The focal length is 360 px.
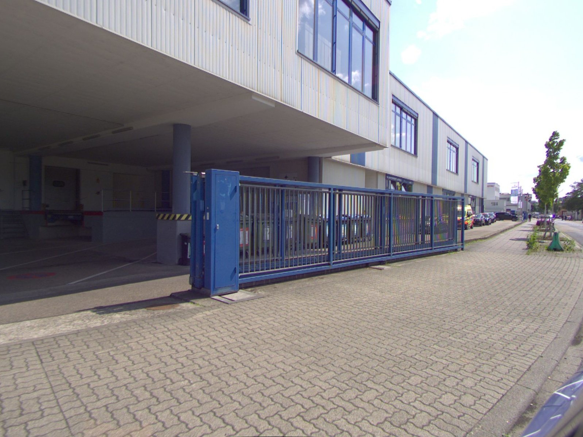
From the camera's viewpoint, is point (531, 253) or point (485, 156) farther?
point (485, 156)

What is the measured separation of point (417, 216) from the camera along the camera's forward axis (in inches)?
462

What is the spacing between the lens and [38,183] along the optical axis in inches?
714

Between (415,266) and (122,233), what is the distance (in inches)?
533

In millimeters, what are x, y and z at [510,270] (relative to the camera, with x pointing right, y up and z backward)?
(5691, -1313, -9710)

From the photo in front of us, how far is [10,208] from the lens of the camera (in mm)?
18638

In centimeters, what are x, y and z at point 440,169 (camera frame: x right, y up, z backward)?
(1445, 462, -3578)

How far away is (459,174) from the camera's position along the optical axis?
42.8 m

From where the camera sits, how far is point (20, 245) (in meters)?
15.0

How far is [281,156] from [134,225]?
8035 mm

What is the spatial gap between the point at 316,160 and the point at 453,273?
9.88m

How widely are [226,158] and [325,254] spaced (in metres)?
13.4

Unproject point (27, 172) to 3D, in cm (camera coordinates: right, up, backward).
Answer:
(-1449, 242, -1919)

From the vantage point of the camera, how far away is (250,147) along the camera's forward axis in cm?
1705

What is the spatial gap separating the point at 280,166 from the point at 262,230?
42.0 ft

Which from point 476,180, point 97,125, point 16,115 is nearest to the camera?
point 16,115

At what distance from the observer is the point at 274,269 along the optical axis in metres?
7.21

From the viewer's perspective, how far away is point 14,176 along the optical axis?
18.7 meters

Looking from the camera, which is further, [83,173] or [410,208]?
[83,173]

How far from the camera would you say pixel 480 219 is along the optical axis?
151 ft

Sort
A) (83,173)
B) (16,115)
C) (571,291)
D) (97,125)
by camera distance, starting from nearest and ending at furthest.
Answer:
1. (571,291)
2. (16,115)
3. (97,125)
4. (83,173)

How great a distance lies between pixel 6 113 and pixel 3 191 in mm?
9903
